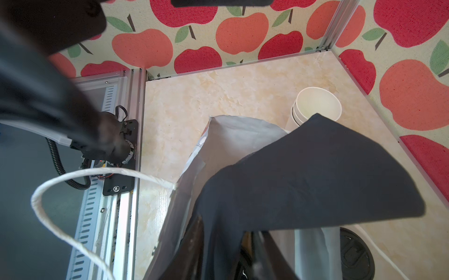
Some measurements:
the coffee lid seen at (352,254) lateral displacement: 23 cm to the right
camera range to the coffee lid seen at (352,254): 29 cm
